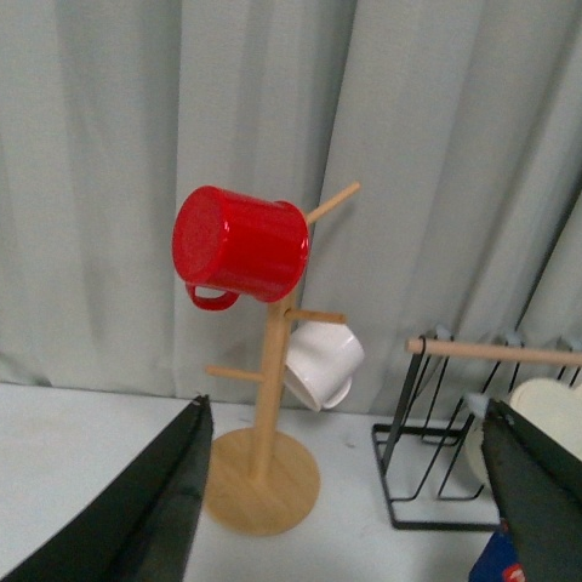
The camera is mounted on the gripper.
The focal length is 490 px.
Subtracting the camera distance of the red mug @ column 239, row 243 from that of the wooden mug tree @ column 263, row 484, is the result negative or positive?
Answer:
positive
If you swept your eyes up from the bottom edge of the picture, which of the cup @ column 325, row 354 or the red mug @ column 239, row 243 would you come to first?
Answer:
the cup
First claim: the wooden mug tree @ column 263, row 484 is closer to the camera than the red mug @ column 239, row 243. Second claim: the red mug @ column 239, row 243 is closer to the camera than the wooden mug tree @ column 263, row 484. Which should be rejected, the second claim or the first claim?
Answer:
the first claim
